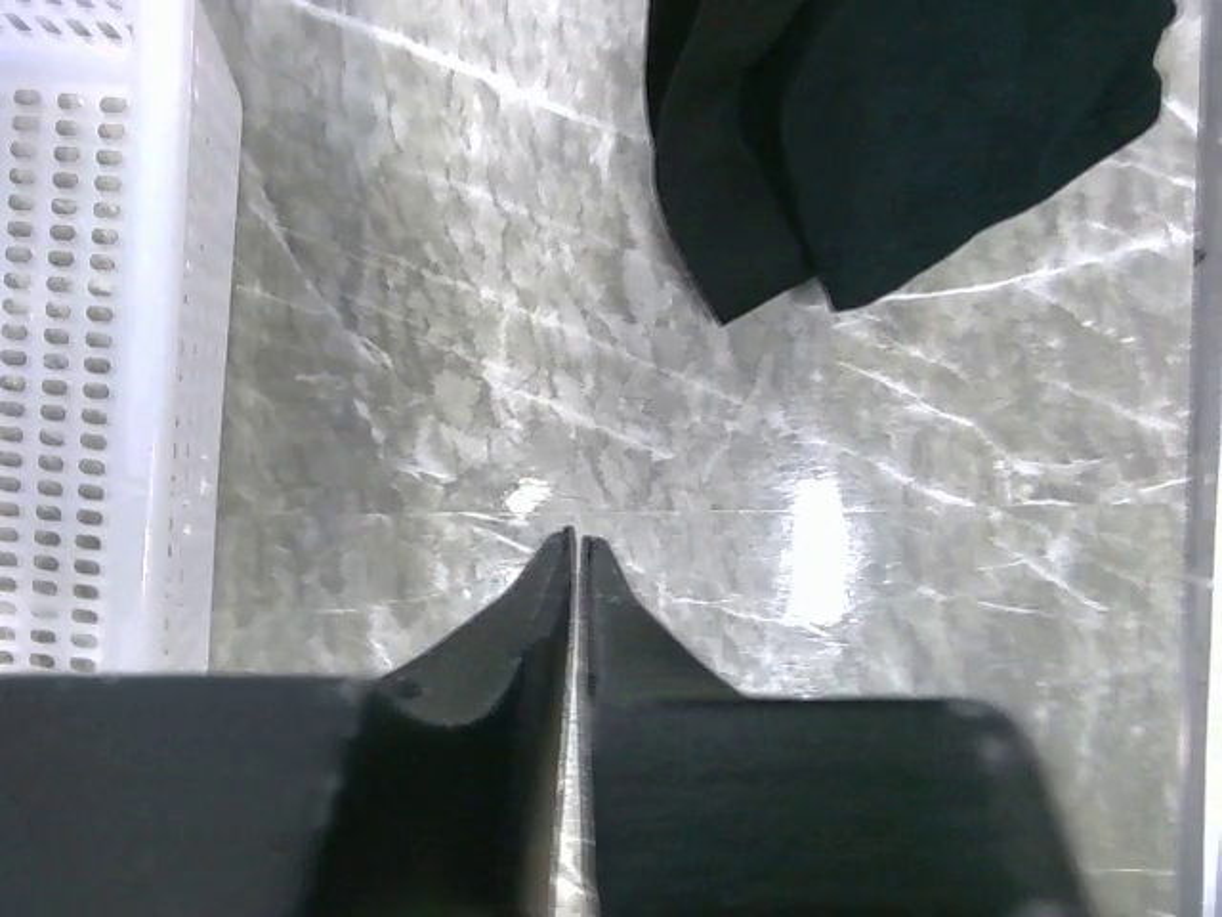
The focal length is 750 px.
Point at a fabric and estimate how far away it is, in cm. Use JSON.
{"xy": [842, 142], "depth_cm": 26.3}
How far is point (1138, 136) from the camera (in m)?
0.271
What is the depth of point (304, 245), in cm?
27.8
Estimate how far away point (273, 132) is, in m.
0.276
